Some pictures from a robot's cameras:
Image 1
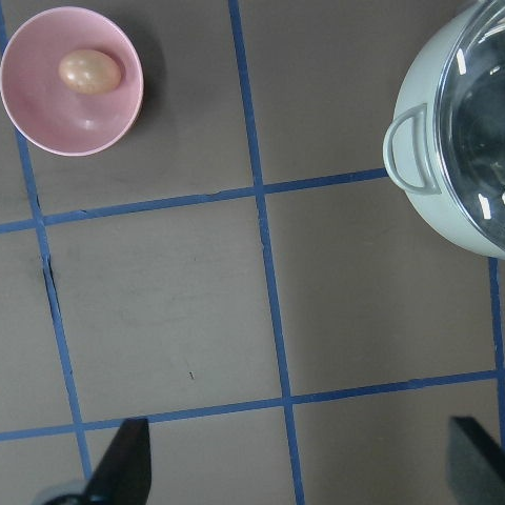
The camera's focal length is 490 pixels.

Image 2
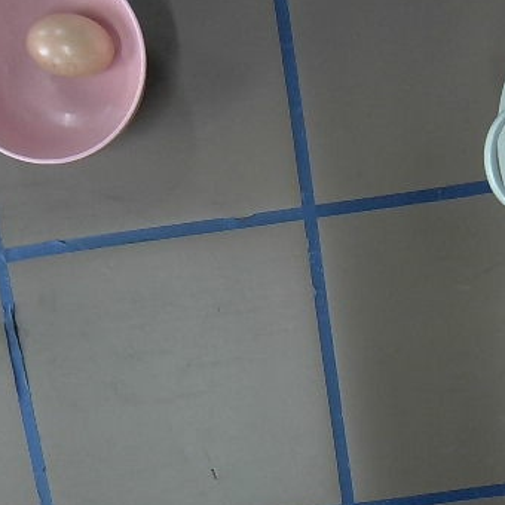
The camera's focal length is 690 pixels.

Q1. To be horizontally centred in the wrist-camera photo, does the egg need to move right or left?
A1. right

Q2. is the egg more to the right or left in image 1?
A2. left

